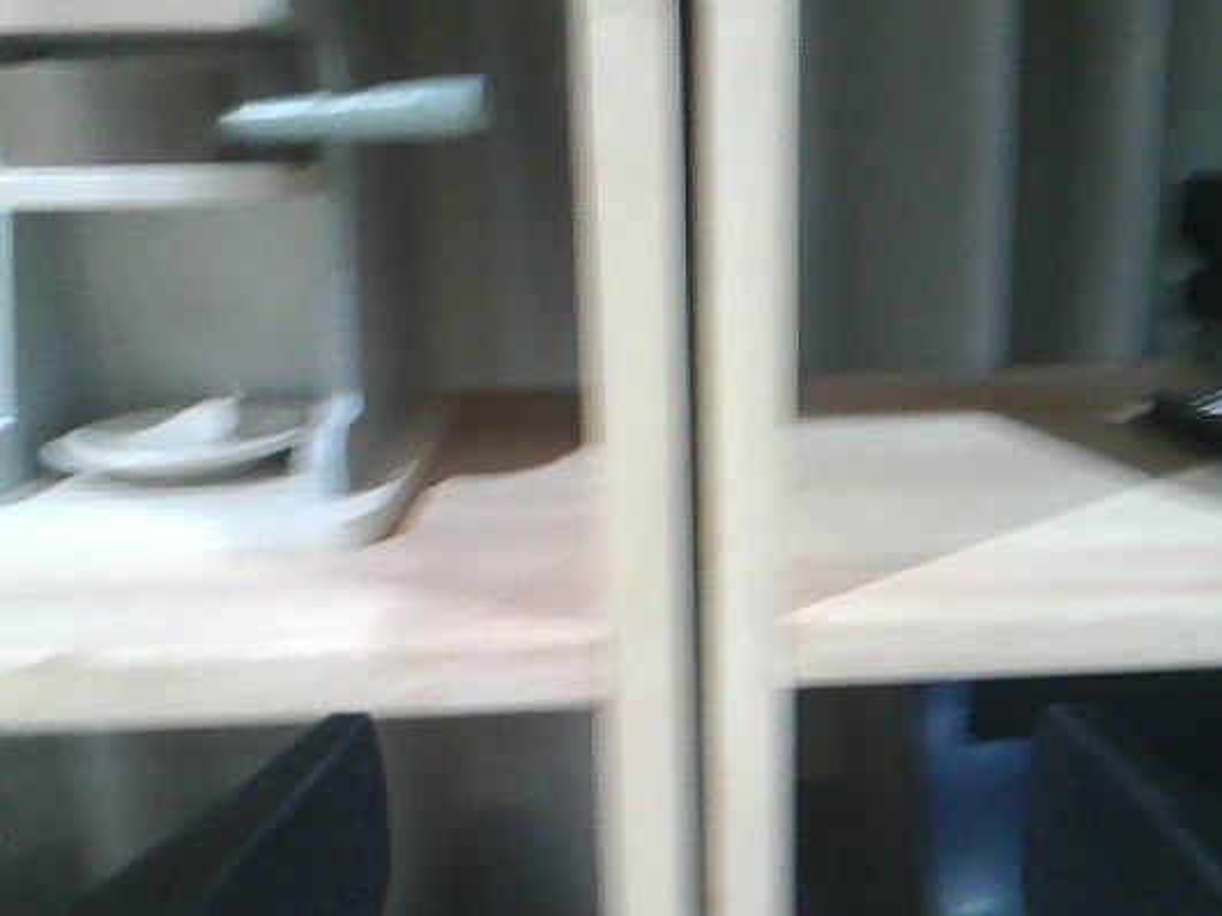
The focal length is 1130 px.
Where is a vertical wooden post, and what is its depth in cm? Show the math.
Location: (684, 555)
Opposite edges: (602, 553), (692, 550)
Apparent size = sqrt((692 - 602)**2 + (553 - 550)**2) = 90 px
Real size ~ 2.1 cm
Distance from the camera = focal length * real size / apparent size = 1130 * 2.1 / 90 = 26.4 cm
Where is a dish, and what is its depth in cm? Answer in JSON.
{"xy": [182, 440], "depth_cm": 42.0}
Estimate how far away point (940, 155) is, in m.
0.614
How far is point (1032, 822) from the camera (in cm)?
11.8
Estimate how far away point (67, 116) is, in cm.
36.5
